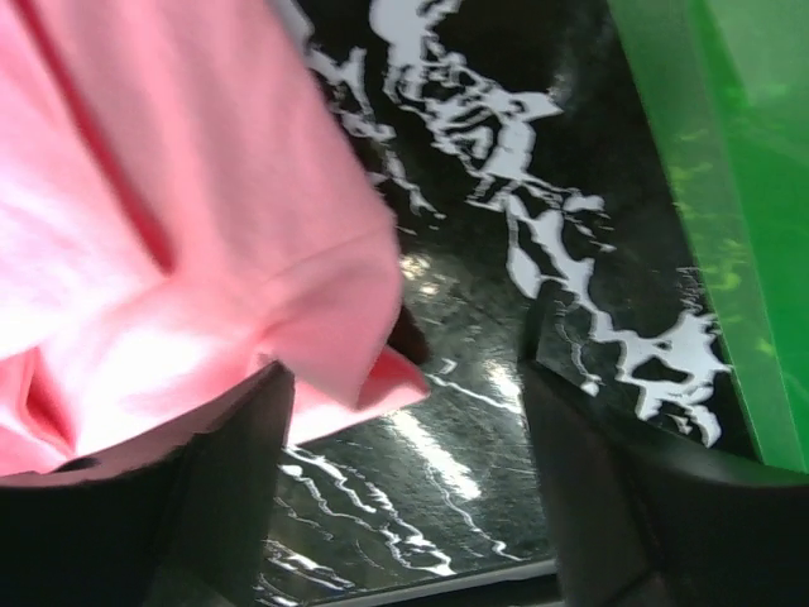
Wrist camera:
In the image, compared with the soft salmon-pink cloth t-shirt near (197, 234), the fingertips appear lower.
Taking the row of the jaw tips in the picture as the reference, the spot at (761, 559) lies below it.
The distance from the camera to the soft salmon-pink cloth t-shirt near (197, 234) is 11.8 cm.
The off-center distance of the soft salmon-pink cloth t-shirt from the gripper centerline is 4.9 cm left.
